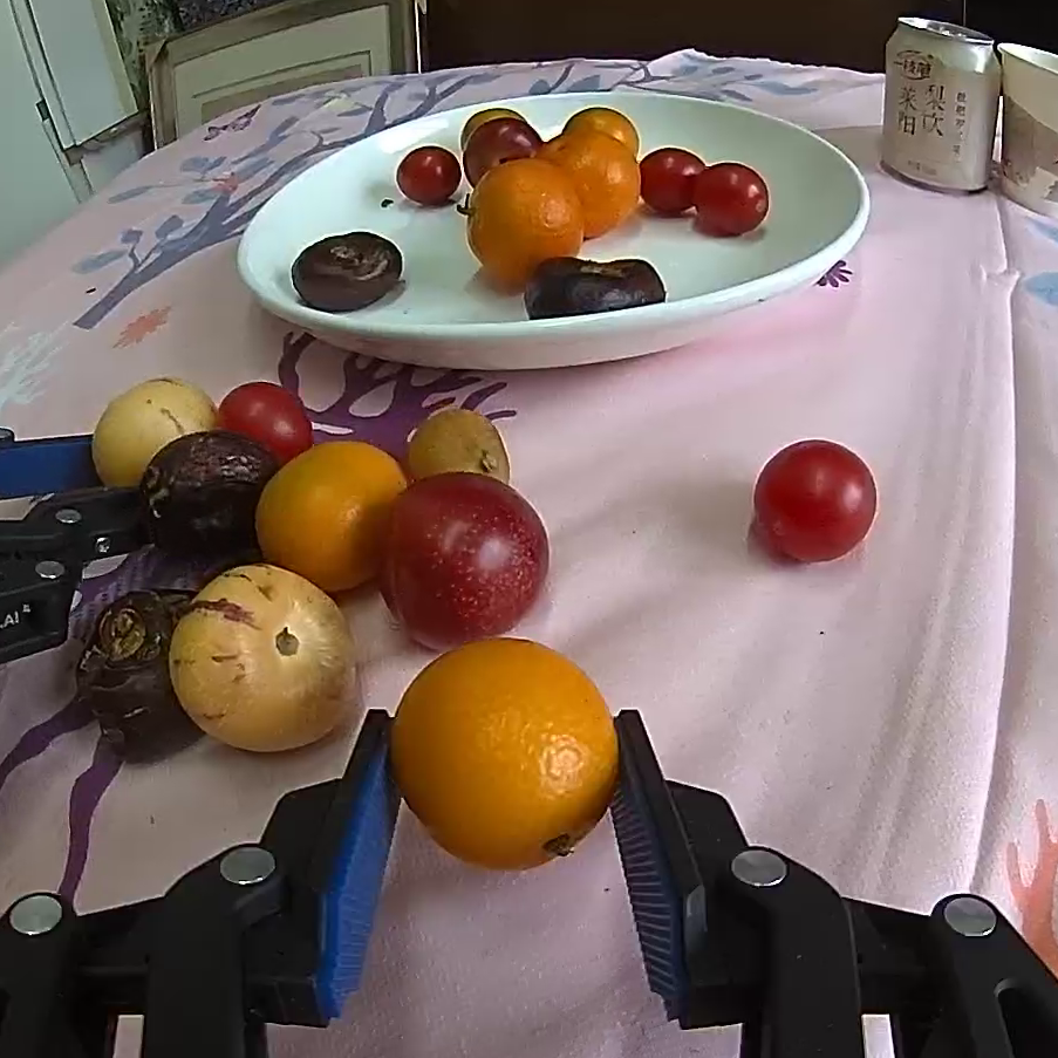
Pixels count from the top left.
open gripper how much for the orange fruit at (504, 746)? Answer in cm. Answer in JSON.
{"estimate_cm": 3.6}
